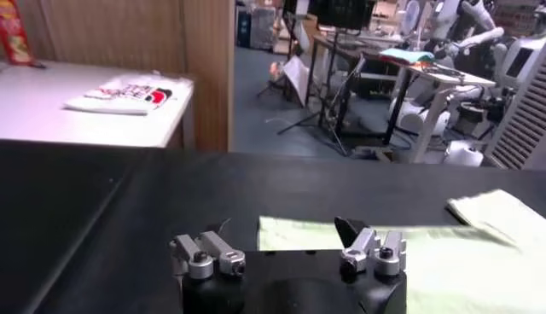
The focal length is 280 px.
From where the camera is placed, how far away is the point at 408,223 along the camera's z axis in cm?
44.1

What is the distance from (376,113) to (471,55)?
104.3 cm

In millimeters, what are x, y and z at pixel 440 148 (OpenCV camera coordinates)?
(1554, -84, 2593)

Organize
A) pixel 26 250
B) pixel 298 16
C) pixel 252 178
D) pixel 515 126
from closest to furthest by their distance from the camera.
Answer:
1. pixel 26 250
2. pixel 252 178
3. pixel 515 126
4. pixel 298 16

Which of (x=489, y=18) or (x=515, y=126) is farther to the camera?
(x=489, y=18)

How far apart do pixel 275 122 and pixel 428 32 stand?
5.508ft

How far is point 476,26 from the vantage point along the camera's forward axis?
2.460 m

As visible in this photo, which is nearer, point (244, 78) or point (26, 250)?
point (26, 250)

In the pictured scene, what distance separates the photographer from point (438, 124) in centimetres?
264.9

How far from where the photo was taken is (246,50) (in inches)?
227.61

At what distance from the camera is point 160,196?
433 millimetres

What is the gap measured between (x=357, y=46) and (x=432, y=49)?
713mm

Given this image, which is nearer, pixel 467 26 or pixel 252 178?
pixel 252 178

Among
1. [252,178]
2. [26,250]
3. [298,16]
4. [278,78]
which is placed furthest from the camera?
[278,78]

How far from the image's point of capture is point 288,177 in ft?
1.692

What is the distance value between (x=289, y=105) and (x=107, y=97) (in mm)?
2626

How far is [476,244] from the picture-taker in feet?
1.354

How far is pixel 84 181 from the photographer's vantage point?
44.6 cm

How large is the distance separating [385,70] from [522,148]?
2.861 m

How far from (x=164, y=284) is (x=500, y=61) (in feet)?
7.387

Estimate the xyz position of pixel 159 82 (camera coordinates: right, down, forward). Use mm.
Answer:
(-352, -234, 867)

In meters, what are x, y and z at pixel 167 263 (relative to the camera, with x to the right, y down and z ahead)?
(-0.126, 0.125, 0.333)

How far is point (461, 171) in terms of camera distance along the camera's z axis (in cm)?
60.7
